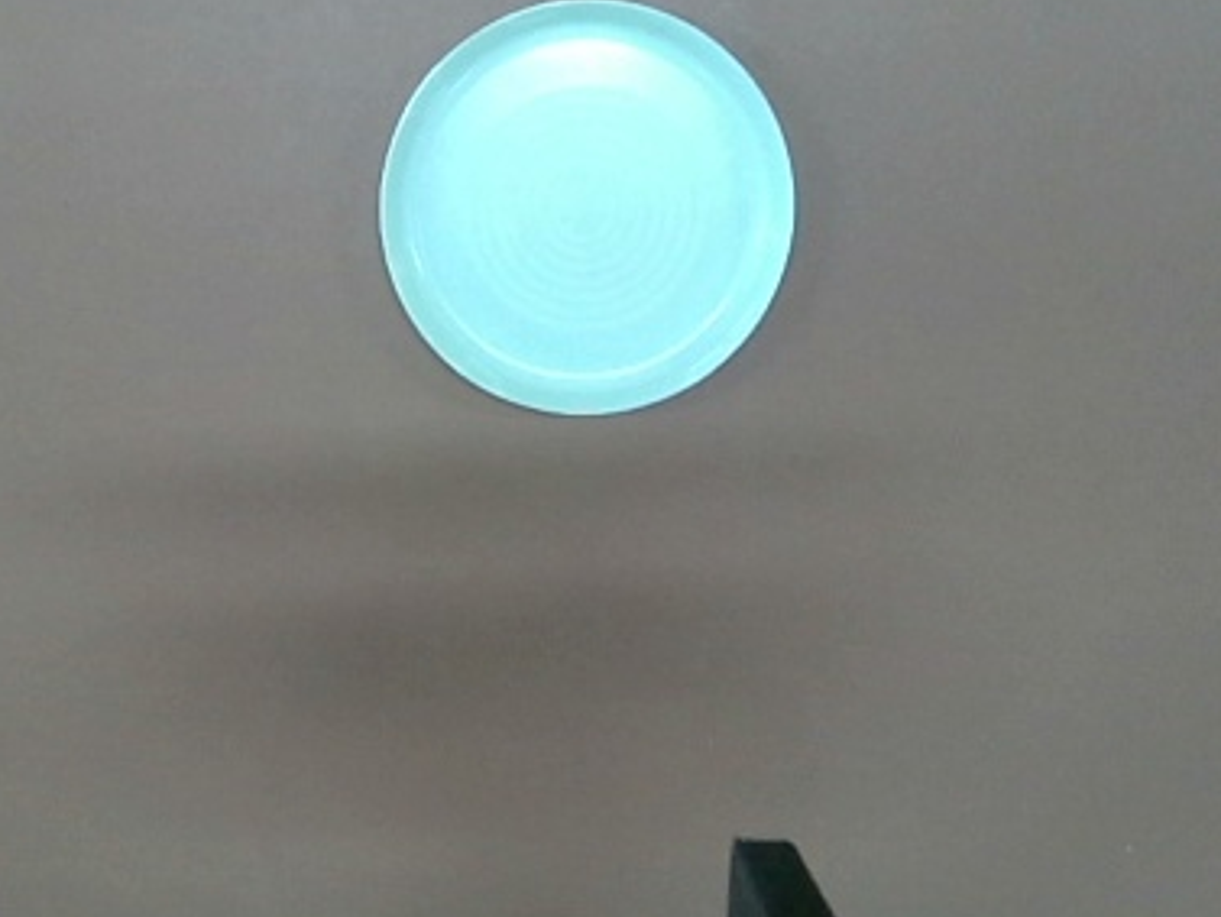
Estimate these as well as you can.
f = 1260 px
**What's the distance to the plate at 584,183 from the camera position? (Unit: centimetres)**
56

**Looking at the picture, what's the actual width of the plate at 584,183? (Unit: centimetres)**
18

